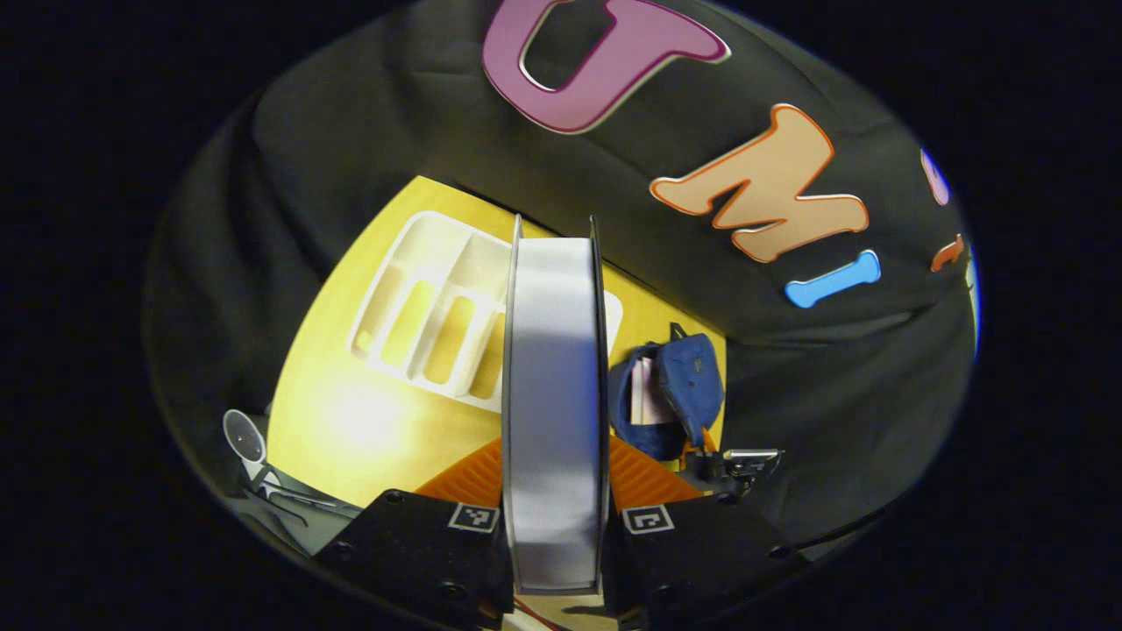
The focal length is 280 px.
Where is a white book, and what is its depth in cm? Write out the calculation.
Pixel: (554, 394)
Endpoints: (503, 407), (607, 407)
Size in pixels = 607 - 503 = 104 px
True size ~ 4.0 cm
Depth = focal length * true size / size in pixels = 280 * 4.0 / 104 = 10.8 cm
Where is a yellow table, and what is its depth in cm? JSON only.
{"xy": [351, 421], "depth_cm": 35.3}
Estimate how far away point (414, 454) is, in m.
0.393
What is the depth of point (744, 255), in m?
0.454
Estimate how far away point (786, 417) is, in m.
0.706
